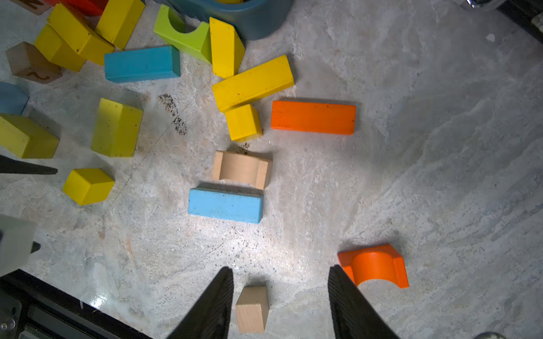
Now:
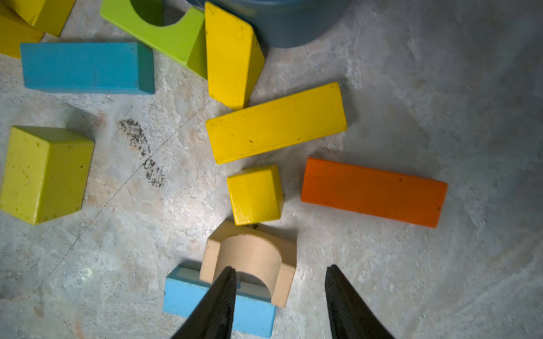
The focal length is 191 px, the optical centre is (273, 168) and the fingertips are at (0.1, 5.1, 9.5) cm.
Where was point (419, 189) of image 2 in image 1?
[339, 110]
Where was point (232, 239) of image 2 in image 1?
[230, 155]
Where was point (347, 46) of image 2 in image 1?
[292, 36]
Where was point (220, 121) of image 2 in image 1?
[220, 84]
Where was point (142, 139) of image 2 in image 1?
[173, 105]
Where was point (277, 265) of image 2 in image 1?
[257, 166]
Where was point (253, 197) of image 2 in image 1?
[240, 123]
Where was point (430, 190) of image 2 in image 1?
[345, 110]
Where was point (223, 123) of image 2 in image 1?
[221, 86]
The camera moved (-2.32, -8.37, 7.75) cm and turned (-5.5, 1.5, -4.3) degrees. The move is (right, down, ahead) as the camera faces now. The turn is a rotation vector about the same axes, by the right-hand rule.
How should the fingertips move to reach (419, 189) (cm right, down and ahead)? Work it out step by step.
In image 1: (339, 110)
Lens distortion: small, but non-square pixels can throw off triangulation
Estimated depth ~ 12.2 cm
Right of the camera = (x - centre x) * depth / focal length = (419 - 273) * 12.2 / 191 = 9.3 cm
Down from the camera = (y - centre y) * depth / focal length = (189 - 168) * 12.2 / 191 = 1.3 cm
Offset = (right, down, depth) - fingertips = (9.3, 1.3, 12.2) - (0.1, 5.1, 9.5) = (9.2, -3.8, 2.7) cm
Is that point where the fingertips would close? no
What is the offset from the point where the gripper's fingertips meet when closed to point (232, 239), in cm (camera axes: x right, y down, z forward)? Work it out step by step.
In image 1: (230, 155)
Lens distortion: small
Without the rotation = (230, 155) rotated by (5.5, -1.5, 4.3) degrees = (226, 133)
Parallax in y = 133 - 239 = -106 px
Pixels from centre = 133 - 168 = -35 px
Depth = (focal length * move down - pixels from centre * move ahead) / parallax = (191 * (-8.37) - (-35) * 7.75) / (-106) = (-1598.67 - (-271.25)) / (-106) = -1327.42 / (-106) = 12.5 cm
Right of the camera ~ -2.7 cm
Down from the camera ~ 4.3 cm
Offset = (right, down, depth) - fingertips = (-2.7, 4.3, 12.5) - (0.1, 5.1, 9.5) = (-2.8, -0.8, 3.0) cm
Is that point where the fingertips would close? no
